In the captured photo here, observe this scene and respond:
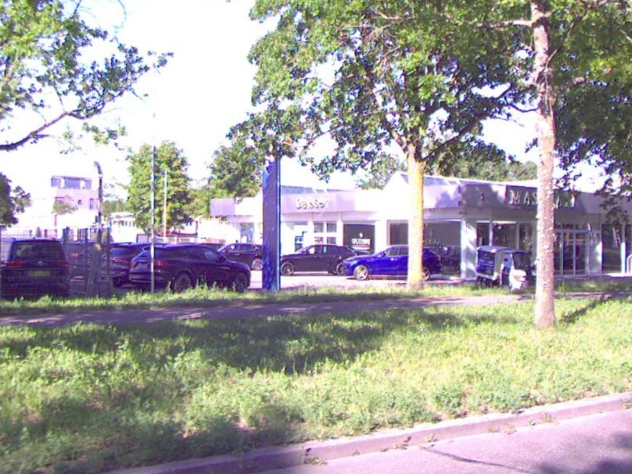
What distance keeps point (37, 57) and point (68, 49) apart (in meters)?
0.69

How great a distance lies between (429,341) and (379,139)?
12780mm

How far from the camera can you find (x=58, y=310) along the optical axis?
41.9 feet

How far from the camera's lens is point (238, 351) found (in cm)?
901

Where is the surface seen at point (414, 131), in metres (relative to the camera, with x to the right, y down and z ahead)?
(2.65, -2.74, 21.19)

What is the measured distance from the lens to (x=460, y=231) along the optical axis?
130 feet

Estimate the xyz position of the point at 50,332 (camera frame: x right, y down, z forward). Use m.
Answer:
(-3.38, 1.16, 9.54)

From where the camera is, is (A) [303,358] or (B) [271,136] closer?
(A) [303,358]

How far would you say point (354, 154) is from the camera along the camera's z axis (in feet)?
72.1

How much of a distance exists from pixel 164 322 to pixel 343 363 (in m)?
3.70

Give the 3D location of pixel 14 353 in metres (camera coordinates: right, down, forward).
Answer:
(-3.40, 1.26, 8.44)

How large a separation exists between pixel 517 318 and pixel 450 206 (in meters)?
28.9

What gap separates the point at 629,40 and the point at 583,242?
118ft

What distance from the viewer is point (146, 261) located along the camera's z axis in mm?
21172

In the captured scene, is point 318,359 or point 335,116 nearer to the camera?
point 318,359

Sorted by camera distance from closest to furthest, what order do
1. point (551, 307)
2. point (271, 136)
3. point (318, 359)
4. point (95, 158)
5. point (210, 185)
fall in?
point (318, 359) < point (551, 307) < point (95, 158) < point (271, 136) < point (210, 185)

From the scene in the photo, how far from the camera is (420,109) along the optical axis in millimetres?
20848

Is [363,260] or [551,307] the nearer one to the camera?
[551,307]

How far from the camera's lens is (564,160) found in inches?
1253

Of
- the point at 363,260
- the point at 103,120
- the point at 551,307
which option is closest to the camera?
the point at 551,307

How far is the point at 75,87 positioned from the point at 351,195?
27405mm

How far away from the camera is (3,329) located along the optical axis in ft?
32.2

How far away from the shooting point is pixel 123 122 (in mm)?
16051
